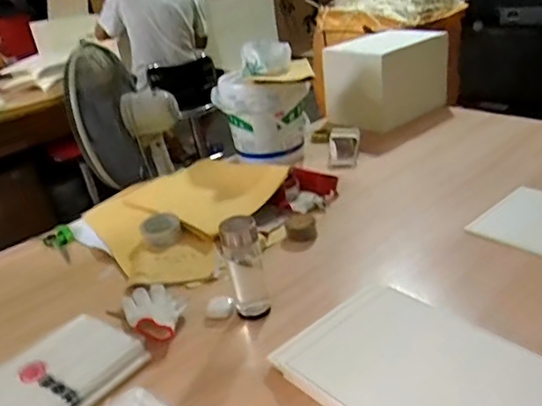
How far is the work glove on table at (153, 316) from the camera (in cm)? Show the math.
Edges: (121, 306), (185, 306)
Physical span across the view ≈ 12.0 cm
Span in pixels = 185 - 121 = 64 px
Focal length ≈ 530 px
Distance = focal length × physical span / span in pixels = 530 × 12.0 / 64 = 99.4 cm
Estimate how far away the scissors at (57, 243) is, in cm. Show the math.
Edges: (41, 239), (70, 261)
Physical span across the view ≈ 9.0 cm
Span in pixels = √((70 - 41)² + (261 - 239)²) = 36 px
Distance = focal length × physical span / span in pixels = 530 × 9.0 / 36 = 132.5 cm
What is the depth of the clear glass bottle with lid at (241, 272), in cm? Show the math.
Edges: (234, 215), (253, 319)
Physical span across the view ≈ 18.8 cm
Span in pixels = √((253 - 234)² + (319 - 215)²) = 106 px
Distance = focal length × physical span / span in pixels = 530 × 18.8 / 106 = 94.0 cm
